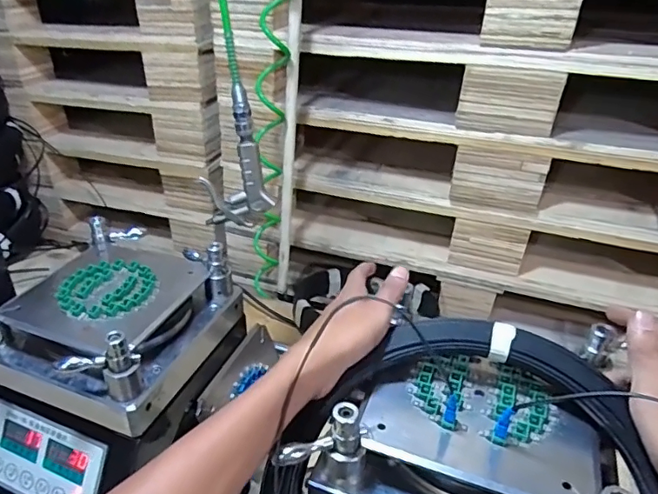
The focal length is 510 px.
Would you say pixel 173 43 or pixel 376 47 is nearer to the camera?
pixel 376 47

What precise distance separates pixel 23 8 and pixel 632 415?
131.4cm

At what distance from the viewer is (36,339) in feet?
1.686

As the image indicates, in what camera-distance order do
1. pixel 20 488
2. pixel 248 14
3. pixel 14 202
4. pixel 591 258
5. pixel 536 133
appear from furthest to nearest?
pixel 14 202, pixel 591 258, pixel 248 14, pixel 536 133, pixel 20 488

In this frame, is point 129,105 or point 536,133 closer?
point 536,133

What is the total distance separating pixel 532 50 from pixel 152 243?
87.1 centimetres

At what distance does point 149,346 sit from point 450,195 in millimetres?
581

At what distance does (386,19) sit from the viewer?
1.247 metres

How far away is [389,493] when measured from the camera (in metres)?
0.388

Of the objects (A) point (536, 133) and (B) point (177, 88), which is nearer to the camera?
(A) point (536, 133)

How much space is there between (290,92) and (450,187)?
0.309 m

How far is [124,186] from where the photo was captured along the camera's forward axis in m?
1.168

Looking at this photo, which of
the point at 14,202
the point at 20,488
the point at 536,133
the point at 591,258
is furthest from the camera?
the point at 14,202

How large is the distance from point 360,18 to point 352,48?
0.473 m

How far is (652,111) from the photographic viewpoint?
102.2cm

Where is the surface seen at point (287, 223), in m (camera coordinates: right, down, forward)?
(-0.080, -0.041, 0.948)

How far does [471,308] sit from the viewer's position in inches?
37.87

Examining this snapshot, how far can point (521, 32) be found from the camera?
29.74 inches

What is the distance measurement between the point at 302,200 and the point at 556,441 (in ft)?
2.712

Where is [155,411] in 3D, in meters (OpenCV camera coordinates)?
(-0.172, 0.163, 0.486)

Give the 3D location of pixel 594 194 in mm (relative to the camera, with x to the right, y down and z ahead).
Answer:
(457, -89, 941)

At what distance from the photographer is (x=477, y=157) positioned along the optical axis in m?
0.847

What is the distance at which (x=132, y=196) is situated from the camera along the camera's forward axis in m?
1.143
